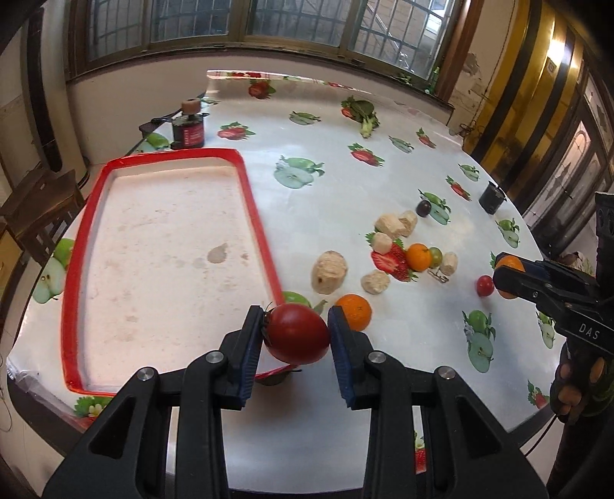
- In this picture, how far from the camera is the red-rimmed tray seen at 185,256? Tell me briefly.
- Close to 0.22 meters.
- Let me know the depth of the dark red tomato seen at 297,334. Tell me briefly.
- Close to 0.10 meters.
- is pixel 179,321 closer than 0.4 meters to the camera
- Yep
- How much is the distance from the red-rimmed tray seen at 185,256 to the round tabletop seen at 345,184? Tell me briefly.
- They're about 0.26 meters apart.
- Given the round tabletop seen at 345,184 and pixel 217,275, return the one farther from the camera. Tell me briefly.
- the round tabletop seen at 345,184
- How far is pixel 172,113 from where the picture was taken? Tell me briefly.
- The depth is 1.20 meters.
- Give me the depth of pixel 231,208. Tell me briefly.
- 0.28 meters or so.
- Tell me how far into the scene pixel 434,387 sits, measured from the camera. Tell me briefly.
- Its depth is about 0.06 meters.
